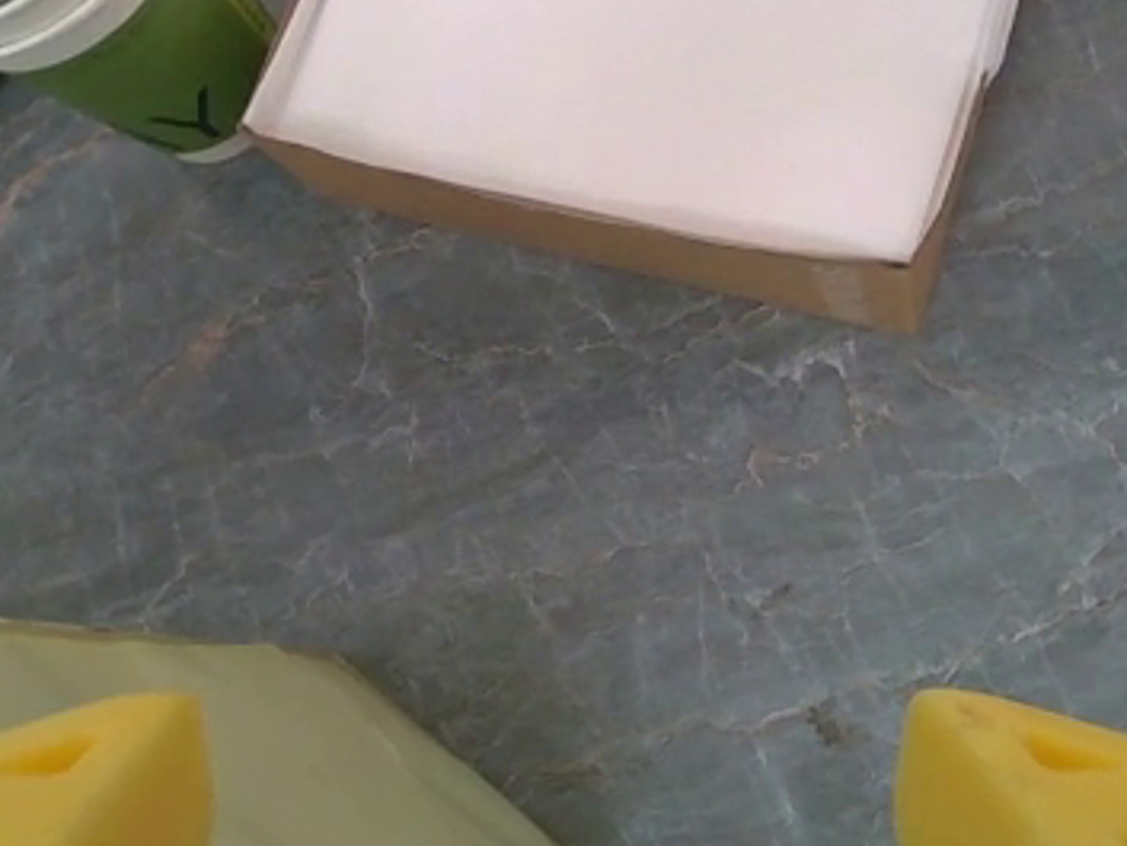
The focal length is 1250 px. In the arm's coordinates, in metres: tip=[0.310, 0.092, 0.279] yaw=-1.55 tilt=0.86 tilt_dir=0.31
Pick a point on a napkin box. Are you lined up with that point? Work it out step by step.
Napkin box: pixel (630, 253)
Spot straight below the gripper: (867, 744)
Gap right in the picture ≈ -0.054 m
Gap up in the picture ≈ 0.137 m
Picture right, in the arm's axes = (cos(yaw), sin(yaw)) = (cos(-1.55), sin(-1.55)) = (0.021, -1.000)
Picture up, in the arm's axes = (-sin(yaw), cos(yaw)) = (1.000, 0.021)
Move = gap right * picture right + gap up * picture up = -0.054 * (0.021, -1.000) + 0.137 * (1.000, 0.021) = (0.136, 0.057) m
New position = tip + move = (0.310, 0.092) + (0.136, 0.057) = (0.446, 0.149) m
Distance to move = sqrt(0.136^2 + 0.057^2) = 0.147 m
Lined up (within 0.02 m)? 0.147 >= 0.02, so no
